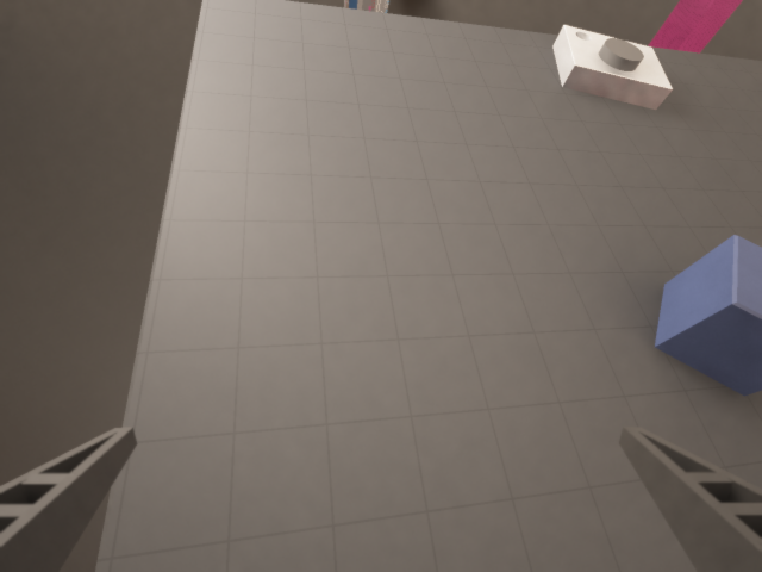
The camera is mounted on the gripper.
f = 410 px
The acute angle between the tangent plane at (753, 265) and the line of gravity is 90°.
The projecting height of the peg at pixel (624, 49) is 9 mm.
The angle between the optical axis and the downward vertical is 34°.
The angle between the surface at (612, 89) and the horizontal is 90°.
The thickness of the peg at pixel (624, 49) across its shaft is 34 mm.
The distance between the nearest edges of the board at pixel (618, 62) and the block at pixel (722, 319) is 197 mm.
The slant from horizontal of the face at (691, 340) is 90°.
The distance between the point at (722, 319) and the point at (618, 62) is 255 mm.
